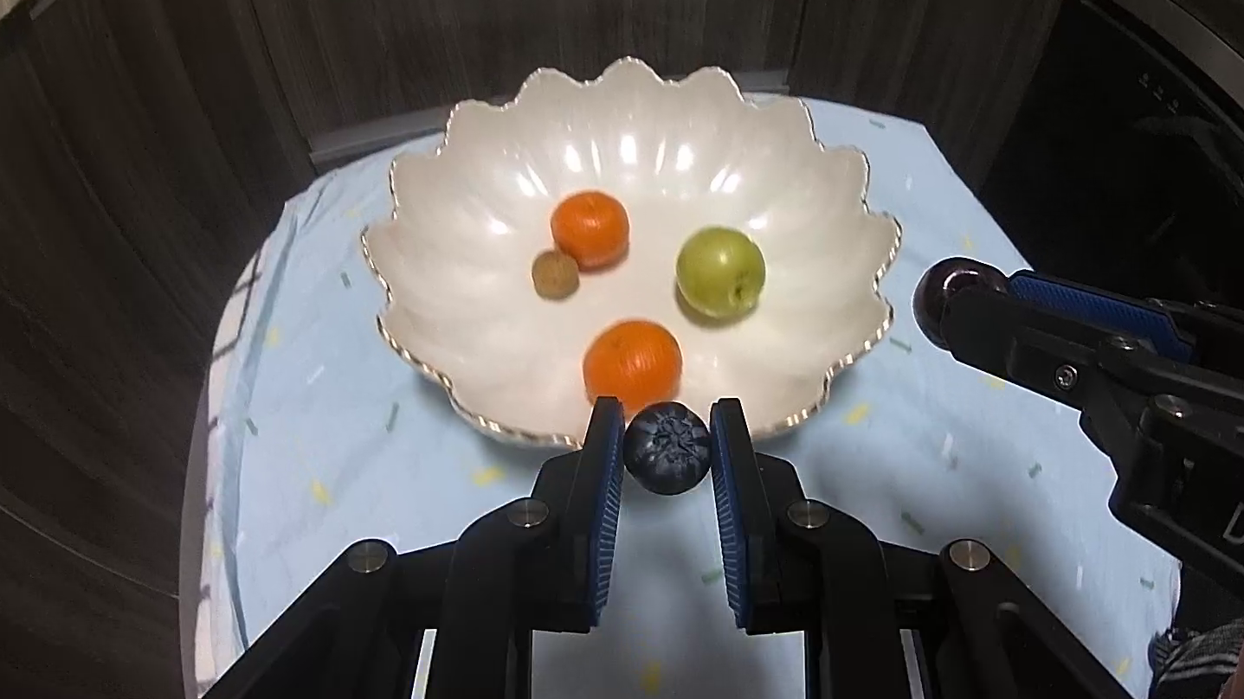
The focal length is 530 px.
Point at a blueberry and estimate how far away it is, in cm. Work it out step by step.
Position in the image: (665, 439)
Endpoints: (667, 402), (667, 494)
Apparent size = 494 - 402 = 92 px
True size: about 2.1 cm
Depth = focal length * true size / apparent size = 530 * 2.1 / 92 = 12.1 cm
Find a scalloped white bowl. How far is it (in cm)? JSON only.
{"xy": [689, 153], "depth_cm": 36.4}
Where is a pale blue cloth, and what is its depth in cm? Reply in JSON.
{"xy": [343, 446], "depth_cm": 23.3}
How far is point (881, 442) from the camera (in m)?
0.26
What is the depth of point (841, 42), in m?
0.58
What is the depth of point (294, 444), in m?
0.23
